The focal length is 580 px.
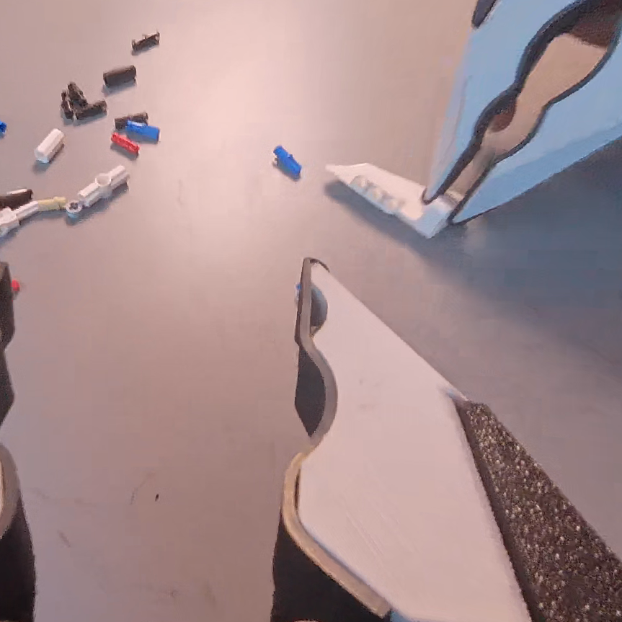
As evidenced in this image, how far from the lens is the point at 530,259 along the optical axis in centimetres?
26.4

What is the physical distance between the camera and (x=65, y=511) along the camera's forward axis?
0.171m

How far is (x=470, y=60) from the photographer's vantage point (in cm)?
24.0

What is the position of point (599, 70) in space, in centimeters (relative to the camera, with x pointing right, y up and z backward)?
(8.9, 7.9, -22.5)

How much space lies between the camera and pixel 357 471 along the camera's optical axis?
0.083 metres

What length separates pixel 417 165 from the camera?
0.286 metres

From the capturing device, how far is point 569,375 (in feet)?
0.773

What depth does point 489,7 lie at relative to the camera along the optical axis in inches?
9.25

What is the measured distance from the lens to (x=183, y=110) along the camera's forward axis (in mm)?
283

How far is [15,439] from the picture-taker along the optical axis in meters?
0.179
